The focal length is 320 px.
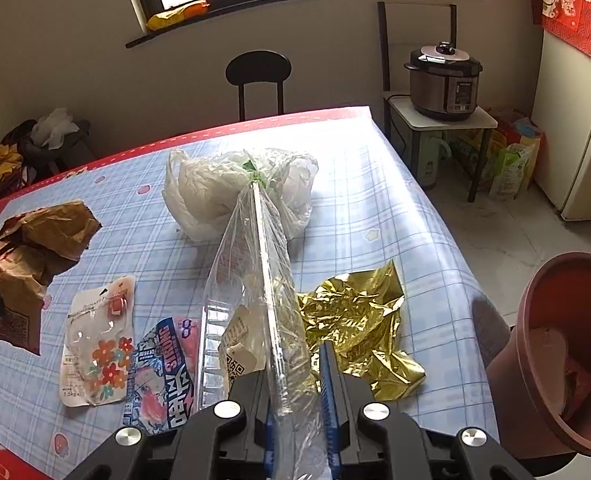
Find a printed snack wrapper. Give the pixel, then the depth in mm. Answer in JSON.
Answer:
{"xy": [162, 373], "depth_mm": 257}

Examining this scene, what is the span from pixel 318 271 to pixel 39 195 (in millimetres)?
795

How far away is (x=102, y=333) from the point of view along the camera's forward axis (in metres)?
0.32

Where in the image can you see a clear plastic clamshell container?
[257,295]

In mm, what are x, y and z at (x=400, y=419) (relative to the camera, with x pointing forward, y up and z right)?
(70, -45, 27)

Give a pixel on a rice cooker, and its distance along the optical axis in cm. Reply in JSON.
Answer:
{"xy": [444, 81], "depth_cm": 95.4}

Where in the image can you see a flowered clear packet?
[99, 352]

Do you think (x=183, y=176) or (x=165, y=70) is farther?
(x=165, y=70)

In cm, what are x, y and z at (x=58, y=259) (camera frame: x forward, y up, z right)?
(23.2, -1.3, -21.1)

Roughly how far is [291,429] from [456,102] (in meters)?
1.22

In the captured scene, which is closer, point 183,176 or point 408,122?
point 183,176

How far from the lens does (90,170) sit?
660mm

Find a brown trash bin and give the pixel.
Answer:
(583, 357)

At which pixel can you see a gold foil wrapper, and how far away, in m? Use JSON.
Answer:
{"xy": [357, 330], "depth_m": 0.257}

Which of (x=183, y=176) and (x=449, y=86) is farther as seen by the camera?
(x=449, y=86)

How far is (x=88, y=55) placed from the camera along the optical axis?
3.435 feet

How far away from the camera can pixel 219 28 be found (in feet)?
3.59

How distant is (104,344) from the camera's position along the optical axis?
1.007 ft

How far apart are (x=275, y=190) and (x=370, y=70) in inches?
48.77

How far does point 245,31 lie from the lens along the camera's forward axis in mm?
1121

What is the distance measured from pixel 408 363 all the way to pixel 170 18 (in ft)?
4.60

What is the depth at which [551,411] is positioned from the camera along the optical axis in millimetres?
198

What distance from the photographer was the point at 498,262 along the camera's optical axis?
1122mm
